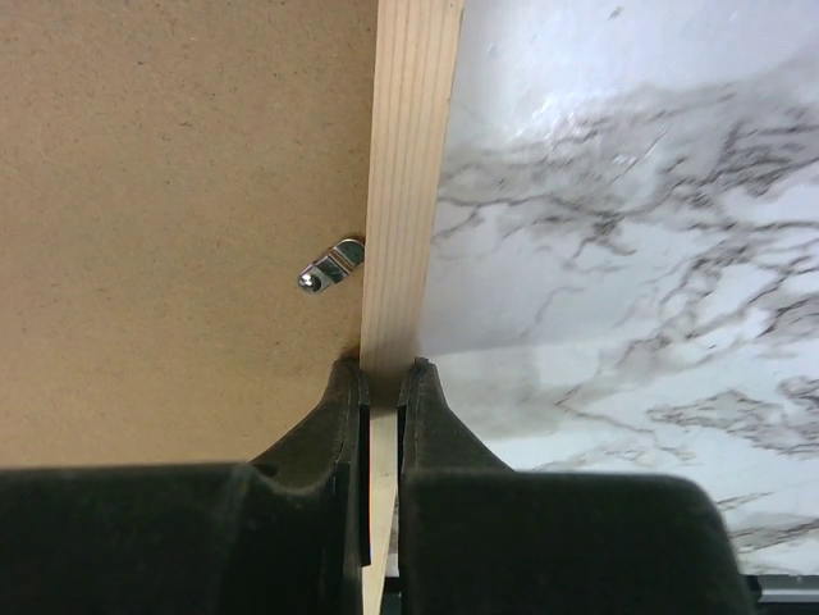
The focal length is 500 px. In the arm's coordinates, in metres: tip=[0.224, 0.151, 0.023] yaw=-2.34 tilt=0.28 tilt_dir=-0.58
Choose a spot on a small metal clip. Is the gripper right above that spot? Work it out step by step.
Small metal clip: pixel (346, 255)
Where the gripper would land: (395, 354)
Error right in the picture: about -0.011 m
Error up in the picture: about 0.038 m
Picture right, in the arm's axes = (cos(yaw), sin(yaw)) = (cos(-2.34), sin(-2.34)) = (-0.696, -0.718)
Picture up, in the arm's axes = (-sin(yaw), cos(yaw)) = (0.718, -0.696)
Move = error right * picture right + error up * picture up = -0.011 * (-0.696, -0.718) + 0.038 * (0.718, -0.696) = (0.035, -0.019) m
Goal = tip + move = (0.224, 0.151) + (0.035, -0.019) = (0.259, 0.132) m
Length of the move = sqrt(0.035^2 + (-0.019)^2) = 0.040 m
Lined up (within 0.02 m)? 0.040 >= 0.02, so no
